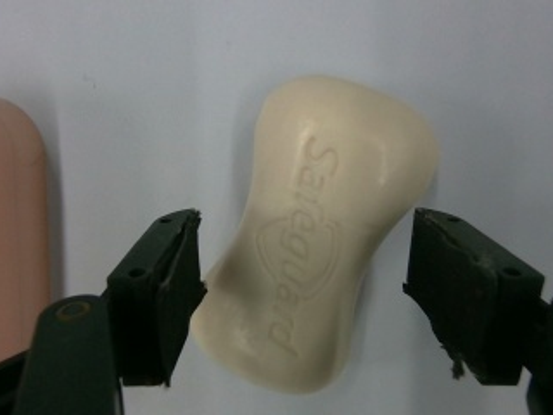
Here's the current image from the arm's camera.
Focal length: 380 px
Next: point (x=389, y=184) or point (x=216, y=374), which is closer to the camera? Point (x=389, y=184).
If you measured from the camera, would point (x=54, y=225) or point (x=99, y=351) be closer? Should be point (x=99, y=351).
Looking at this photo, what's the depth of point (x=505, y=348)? Roughly 7.0 cm.
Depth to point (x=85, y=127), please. Estimated at 13.2 cm.
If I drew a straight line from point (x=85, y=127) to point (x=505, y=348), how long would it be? My estimate is 13.8 cm.
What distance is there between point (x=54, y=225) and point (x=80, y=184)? Estimated: 1.9 cm.
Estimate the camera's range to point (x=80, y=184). Close to 13.5 cm.
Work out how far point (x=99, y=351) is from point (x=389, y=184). It's about 7.5 cm.
